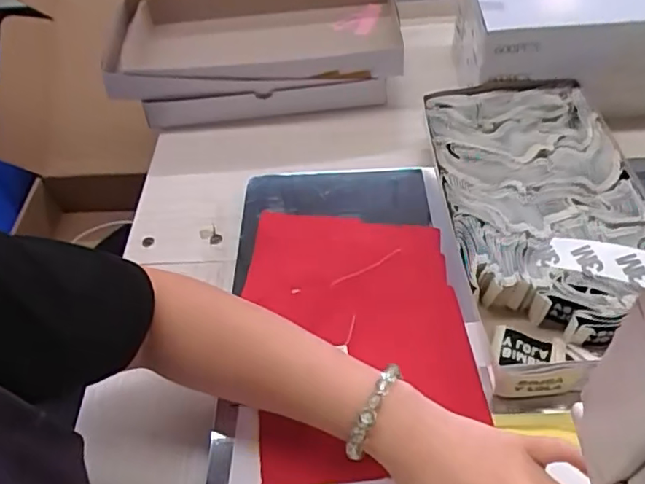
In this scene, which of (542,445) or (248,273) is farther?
(248,273)

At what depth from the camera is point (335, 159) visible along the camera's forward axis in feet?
2.025

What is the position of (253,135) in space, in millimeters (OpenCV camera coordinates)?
(-78, -120, 641)

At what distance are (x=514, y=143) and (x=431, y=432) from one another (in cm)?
30.1

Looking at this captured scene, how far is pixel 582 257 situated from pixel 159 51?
0.610 m

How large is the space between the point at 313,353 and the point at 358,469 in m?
0.093

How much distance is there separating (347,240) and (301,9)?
36.1cm

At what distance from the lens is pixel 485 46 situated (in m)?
0.552

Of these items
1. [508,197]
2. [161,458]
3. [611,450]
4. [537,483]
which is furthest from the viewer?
[508,197]

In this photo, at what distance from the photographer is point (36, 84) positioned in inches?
35.91

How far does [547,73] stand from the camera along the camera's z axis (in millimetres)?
580

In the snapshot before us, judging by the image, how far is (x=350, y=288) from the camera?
0.483 metres

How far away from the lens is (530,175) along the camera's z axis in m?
0.510

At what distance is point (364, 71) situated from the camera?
625 mm

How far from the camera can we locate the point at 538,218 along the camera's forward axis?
1.579 ft

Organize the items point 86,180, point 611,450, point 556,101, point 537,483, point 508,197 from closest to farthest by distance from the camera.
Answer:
point 611,450, point 537,483, point 508,197, point 556,101, point 86,180

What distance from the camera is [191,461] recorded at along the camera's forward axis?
0.432m

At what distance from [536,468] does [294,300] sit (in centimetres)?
21.9

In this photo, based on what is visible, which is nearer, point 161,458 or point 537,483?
point 537,483

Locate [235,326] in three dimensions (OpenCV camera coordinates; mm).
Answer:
(-56, 55, 373)

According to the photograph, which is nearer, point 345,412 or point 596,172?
point 345,412

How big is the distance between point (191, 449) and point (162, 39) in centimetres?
48.4

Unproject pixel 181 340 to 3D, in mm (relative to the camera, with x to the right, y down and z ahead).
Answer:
(-94, 66, 387)
